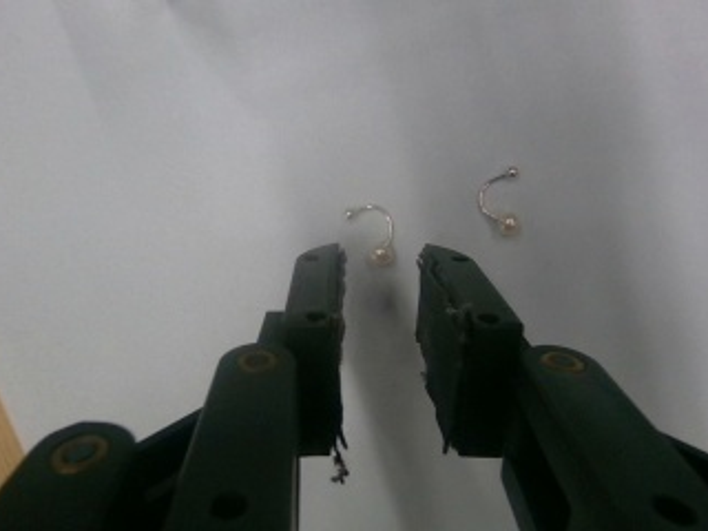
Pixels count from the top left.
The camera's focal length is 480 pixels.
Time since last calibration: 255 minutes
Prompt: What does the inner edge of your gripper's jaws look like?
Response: The inner edges look ragged and worn, with frayed bits hanging off.

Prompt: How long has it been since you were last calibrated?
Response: It has been 255 minutes since my last calibration.

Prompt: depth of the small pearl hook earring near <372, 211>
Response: 12.1 cm.

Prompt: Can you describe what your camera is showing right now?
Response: Two small, curved metal pieces of jewelry with pearl-like beads lie on a white surface, with my dark gripper jaws open in front of them.

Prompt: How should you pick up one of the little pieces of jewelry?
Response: Grip it gently by the bead or metal curve, using light force so the thin metal doesn't bend.

